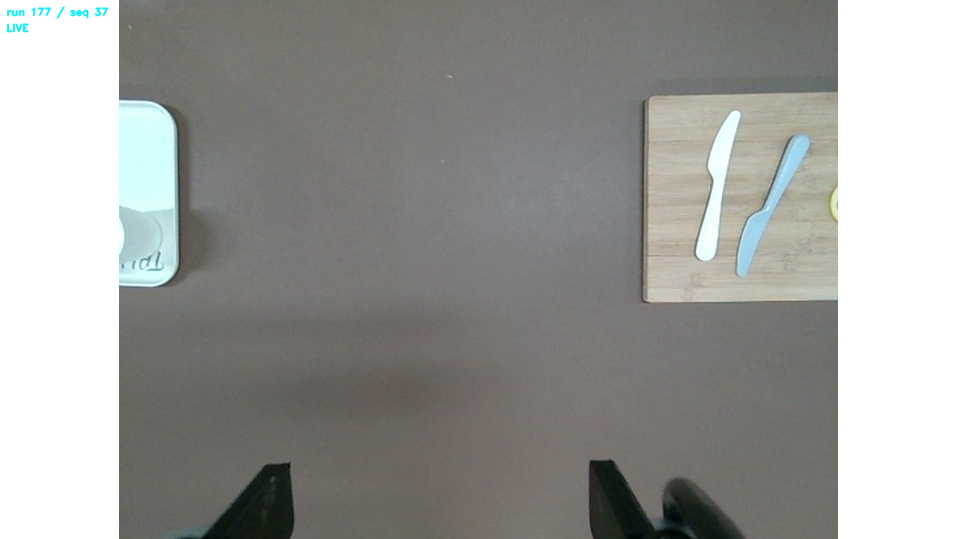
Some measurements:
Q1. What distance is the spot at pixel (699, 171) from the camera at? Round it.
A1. 0.59m.

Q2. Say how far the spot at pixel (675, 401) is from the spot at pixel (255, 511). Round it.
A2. 0.59m.

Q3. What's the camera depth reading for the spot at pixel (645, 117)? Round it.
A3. 0.59m.

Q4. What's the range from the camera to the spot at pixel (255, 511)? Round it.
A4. 0.12m.

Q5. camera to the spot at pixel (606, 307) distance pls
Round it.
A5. 0.61m.

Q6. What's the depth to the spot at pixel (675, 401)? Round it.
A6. 0.62m.

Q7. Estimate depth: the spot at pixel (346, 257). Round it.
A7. 0.61m.

